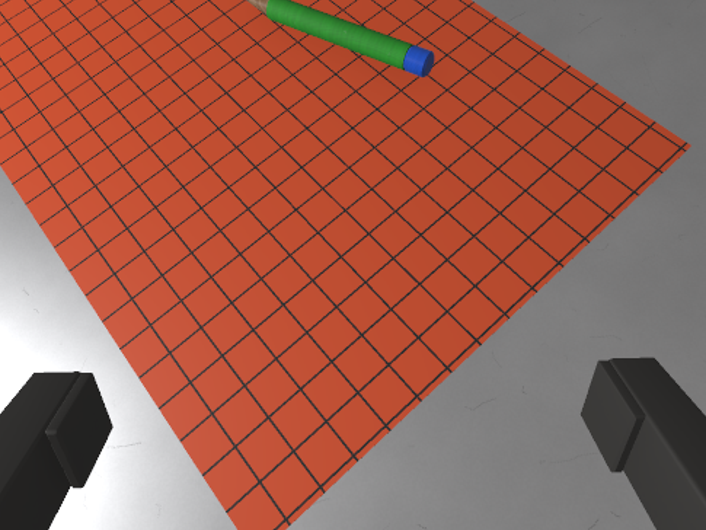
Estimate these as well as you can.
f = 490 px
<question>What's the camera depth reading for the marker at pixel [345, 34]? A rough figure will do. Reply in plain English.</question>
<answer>It's about 216 mm away.</answer>
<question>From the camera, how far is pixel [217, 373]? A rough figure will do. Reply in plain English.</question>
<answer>About 175 mm from the camera.</answer>
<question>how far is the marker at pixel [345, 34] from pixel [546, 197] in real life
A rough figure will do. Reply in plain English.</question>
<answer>My estimate is 112 mm.</answer>
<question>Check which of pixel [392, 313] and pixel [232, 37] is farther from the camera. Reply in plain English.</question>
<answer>Pixel [232, 37] is the more distant one.</answer>
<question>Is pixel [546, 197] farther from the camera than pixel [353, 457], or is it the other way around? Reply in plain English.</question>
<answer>Pixel [546, 197] sits farther back.</answer>
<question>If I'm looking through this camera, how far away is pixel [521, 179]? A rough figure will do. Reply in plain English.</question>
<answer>About 191 mm from the camera.</answer>
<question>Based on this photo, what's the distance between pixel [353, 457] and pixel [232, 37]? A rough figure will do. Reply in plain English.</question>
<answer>I get 196 mm.</answer>
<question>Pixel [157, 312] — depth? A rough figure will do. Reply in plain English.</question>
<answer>Roughly 186 mm from the viewpoint.</answer>
